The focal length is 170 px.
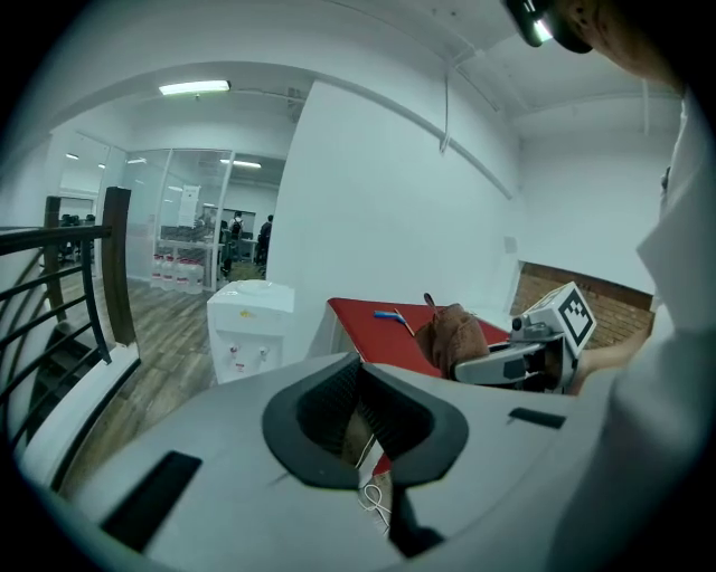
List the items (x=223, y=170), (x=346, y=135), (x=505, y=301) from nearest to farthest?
(x=346, y=135) < (x=505, y=301) < (x=223, y=170)

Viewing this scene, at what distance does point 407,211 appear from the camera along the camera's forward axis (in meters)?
1.07

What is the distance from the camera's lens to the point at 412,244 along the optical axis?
1137 millimetres

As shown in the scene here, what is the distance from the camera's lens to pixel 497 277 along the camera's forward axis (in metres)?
1.65

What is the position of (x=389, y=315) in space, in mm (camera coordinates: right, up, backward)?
(167, -184, -878)

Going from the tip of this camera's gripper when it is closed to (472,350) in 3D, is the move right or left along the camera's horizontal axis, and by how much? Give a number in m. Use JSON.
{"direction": "right", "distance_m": 0.119}

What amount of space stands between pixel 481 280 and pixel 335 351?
1.57 m

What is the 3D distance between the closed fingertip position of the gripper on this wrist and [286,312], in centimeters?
50.0

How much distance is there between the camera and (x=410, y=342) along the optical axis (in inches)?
26.93

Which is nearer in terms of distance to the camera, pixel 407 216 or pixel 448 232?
pixel 407 216

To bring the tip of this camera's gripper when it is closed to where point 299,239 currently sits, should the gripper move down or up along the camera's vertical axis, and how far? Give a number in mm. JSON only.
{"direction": "up", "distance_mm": 281}

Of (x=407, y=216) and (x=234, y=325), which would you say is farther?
(x=407, y=216)

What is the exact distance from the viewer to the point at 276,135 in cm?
201.4

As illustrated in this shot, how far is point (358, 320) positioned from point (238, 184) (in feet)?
18.53

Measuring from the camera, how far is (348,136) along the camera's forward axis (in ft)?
2.71

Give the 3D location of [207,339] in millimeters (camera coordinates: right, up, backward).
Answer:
(-1463, -565, -1272)

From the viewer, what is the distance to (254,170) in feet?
11.80

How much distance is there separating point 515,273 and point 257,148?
3.93 metres

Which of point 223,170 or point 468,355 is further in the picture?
point 223,170

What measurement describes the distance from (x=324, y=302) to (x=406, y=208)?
81.4 centimetres

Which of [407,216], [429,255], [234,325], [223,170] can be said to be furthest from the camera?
[223,170]

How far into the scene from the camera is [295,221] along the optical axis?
2.810ft

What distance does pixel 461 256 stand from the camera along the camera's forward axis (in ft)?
4.40

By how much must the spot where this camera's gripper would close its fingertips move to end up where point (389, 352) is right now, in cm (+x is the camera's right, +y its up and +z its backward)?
(10.7, -21.0, -47.8)

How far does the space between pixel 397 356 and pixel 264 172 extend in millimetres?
5436

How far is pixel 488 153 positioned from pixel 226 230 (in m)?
4.26

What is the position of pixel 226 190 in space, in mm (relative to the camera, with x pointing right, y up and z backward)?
(-2077, 1432, -2077)
